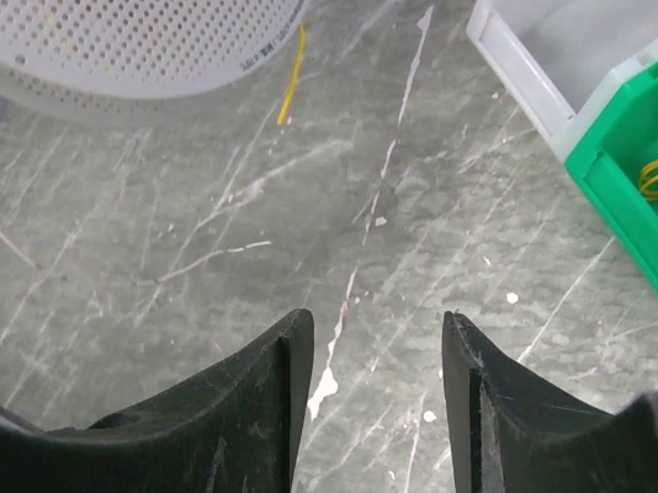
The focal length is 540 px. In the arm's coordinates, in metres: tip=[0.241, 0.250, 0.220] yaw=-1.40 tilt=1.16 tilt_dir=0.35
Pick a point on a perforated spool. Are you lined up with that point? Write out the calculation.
Perforated spool: pixel (132, 31)
Where the gripper would land, going straight down: (518, 363)
Gap right in the picture ~ -0.123 m
Gap up in the picture ~ 0.135 m
Picture right, in the arm's axes = (cos(yaw), sin(yaw)) = (cos(-1.40), sin(-1.40)) = (0.170, -0.985)
Picture up, in the arm's axes = (-sin(yaw), cos(yaw)) = (0.985, 0.170)
Move = gap right * picture right + gap up * picture up = -0.123 * (0.170, -0.985) + 0.135 * (0.985, 0.170) = (0.112, 0.144) m
Goal = tip + move = (0.241, 0.250) + (0.112, 0.144) = (0.353, 0.394) m
Length of the move = sqrt(0.112**2 + 0.144**2) = 0.182 m
Lined up (within 0.02 m)? 0.182 >= 0.02, so no
